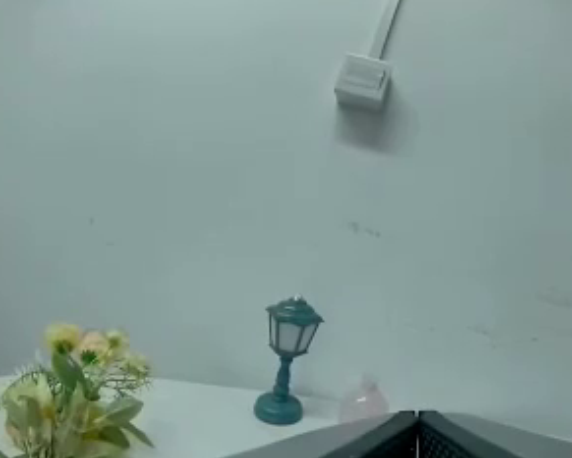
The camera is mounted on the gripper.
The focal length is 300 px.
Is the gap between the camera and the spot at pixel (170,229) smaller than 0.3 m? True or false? false
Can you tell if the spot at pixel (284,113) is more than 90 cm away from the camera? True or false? false
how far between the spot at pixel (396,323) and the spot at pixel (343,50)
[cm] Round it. approximately 55 cm
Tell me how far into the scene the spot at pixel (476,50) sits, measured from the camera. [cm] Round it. approximately 49 cm
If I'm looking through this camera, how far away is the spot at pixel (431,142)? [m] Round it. approximately 0.50 m
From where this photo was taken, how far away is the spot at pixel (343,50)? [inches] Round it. approximately 22 in
